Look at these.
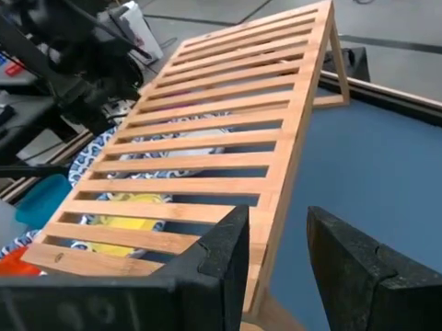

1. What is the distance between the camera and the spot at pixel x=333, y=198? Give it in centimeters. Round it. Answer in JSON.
{"estimate_cm": 38}
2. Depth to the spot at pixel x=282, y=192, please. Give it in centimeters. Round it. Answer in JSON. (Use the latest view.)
{"estimate_cm": 17}
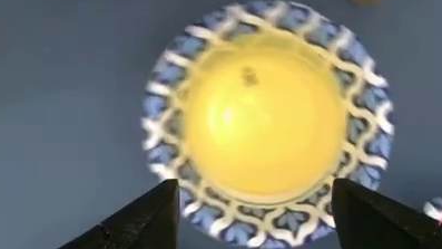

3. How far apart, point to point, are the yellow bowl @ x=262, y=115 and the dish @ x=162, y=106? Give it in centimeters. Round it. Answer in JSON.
{"estimate_cm": 9}
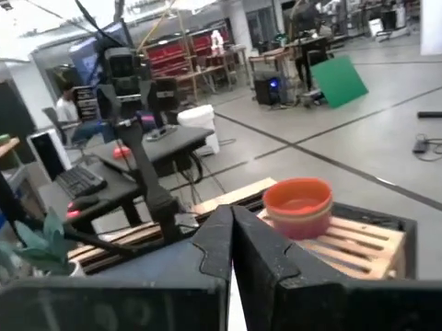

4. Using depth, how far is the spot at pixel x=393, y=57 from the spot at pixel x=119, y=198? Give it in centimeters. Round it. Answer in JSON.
{"estimate_cm": 586}
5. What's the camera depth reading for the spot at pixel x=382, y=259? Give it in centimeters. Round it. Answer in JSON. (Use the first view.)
{"estimate_cm": 6}
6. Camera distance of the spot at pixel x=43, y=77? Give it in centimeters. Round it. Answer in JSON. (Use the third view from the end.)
{"estimate_cm": 69}
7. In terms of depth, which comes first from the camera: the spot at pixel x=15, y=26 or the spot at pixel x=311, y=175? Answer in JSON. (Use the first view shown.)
{"estimate": "spot at pixel x=311, y=175"}
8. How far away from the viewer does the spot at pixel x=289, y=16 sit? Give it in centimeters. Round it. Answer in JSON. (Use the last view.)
{"estimate_cm": 547}
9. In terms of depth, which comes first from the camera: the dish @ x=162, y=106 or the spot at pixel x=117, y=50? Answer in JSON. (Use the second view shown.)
{"estimate": "dish @ x=162, y=106"}
